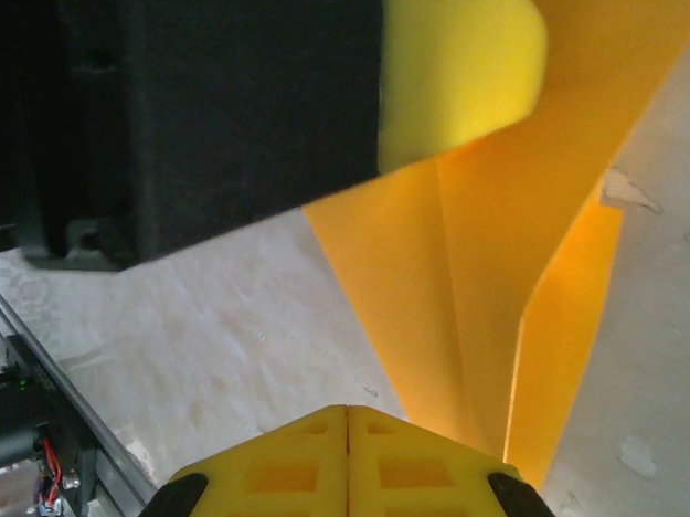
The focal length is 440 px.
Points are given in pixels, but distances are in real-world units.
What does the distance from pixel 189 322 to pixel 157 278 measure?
3.4 cm

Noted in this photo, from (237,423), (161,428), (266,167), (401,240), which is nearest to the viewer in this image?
(266,167)

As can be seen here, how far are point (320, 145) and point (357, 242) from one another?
76mm

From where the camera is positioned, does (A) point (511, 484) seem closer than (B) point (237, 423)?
Yes

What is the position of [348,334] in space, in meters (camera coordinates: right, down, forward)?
(0.001, 0.024, 0.136)

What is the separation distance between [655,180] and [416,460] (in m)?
0.068

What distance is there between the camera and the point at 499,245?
0.332ft

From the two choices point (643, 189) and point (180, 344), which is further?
point (180, 344)

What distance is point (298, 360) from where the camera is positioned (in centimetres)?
15.2

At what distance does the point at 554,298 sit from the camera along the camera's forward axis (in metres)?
0.095

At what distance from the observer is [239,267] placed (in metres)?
0.170

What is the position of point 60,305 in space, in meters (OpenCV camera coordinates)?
(-0.213, 0.035, 0.321)

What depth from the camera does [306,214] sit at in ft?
0.469

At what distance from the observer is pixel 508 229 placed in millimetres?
99

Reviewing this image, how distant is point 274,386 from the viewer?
0.533 feet

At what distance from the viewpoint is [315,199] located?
57 millimetres

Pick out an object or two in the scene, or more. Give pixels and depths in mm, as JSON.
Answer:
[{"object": "folded paper", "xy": [489, 271], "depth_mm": 103}]
